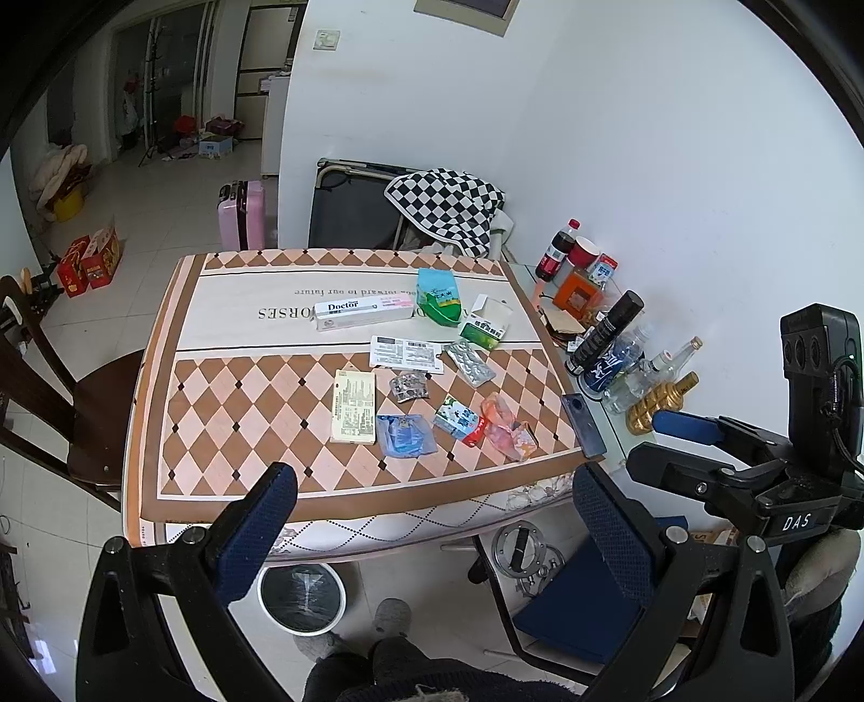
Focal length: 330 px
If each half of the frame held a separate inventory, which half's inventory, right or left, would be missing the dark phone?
left
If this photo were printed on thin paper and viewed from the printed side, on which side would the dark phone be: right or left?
right
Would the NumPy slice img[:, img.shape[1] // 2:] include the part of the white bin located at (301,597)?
no
